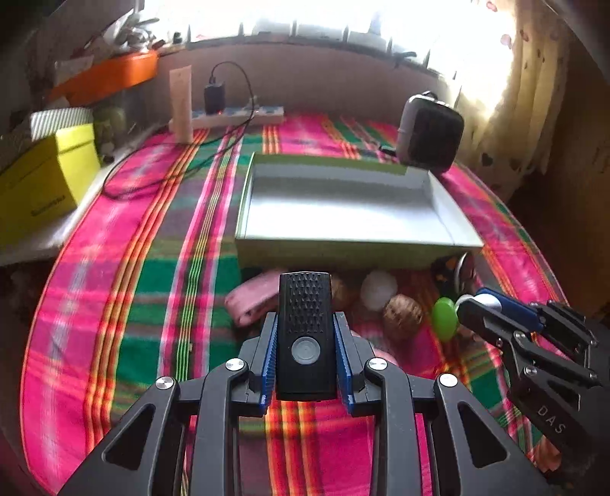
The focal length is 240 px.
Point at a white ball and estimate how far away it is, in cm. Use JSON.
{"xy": [379, 290], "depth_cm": 16.9}
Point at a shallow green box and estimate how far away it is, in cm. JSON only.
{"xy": [343, 252], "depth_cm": 18.0}
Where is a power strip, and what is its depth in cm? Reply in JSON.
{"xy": [236, 115], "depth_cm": 40.2}
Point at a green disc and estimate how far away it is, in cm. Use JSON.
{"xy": [444, 319], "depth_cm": 15.2}
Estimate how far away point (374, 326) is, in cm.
16.7
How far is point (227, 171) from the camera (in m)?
0.28
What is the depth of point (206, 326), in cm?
15.2
